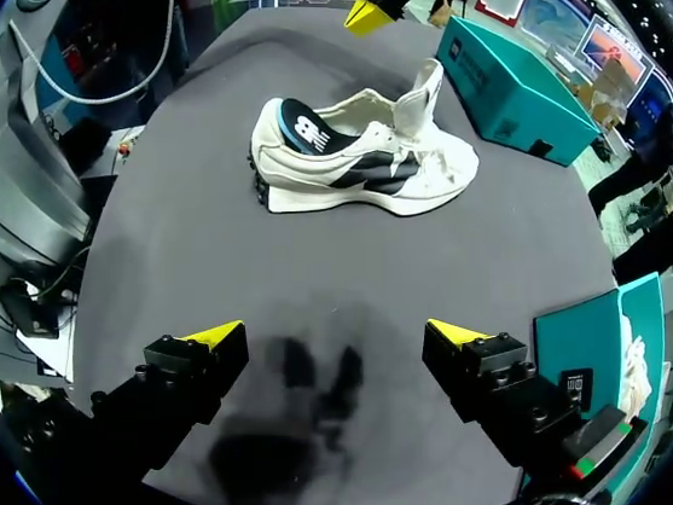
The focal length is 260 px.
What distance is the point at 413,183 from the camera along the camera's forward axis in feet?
0.877

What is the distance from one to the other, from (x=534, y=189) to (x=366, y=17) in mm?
408

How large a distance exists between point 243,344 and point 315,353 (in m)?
0.142

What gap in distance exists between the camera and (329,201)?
0.285 m

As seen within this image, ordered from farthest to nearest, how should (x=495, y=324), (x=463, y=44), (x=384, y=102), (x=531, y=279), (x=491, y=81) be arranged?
(x=463, y=44), (x=491, y=81), (x=531, y=279), (x=495, y=324), (x=384, y=102)

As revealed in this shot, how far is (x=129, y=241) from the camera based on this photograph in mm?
256

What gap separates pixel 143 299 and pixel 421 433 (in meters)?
0.342

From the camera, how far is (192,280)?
0.823 feet

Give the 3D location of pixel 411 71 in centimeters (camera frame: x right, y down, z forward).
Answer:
(17.0, -40.1, 45.3)

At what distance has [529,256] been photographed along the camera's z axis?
0.302m

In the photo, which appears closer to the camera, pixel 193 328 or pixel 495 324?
pixel 193 328

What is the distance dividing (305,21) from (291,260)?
2.513 ft

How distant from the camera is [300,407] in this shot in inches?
8.52

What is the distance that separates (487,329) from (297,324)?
0.722 feet

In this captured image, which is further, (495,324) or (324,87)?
(324,87)

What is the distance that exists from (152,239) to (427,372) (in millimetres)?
354

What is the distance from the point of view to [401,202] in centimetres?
28.5

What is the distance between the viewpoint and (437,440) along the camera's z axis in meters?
0.209

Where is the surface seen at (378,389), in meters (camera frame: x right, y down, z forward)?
(0.042, 0.139, 0.230)

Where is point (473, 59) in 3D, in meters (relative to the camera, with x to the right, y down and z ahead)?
(0.283, -0.386, 0.356)

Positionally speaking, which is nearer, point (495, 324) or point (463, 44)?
point (495, 324)

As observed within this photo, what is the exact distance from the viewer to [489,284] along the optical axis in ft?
0.923

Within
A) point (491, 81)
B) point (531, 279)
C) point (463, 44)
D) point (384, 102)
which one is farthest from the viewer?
point (463, 44)
